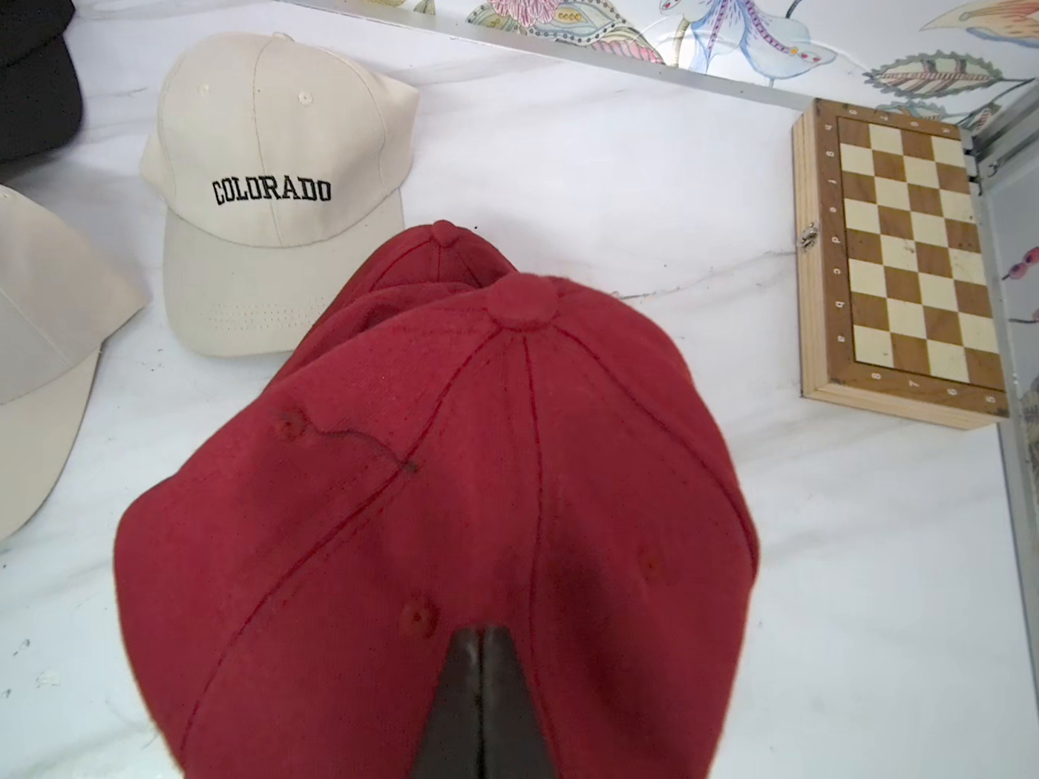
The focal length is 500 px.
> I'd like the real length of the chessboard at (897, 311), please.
0.244 m
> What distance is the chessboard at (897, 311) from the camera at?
0.355 m
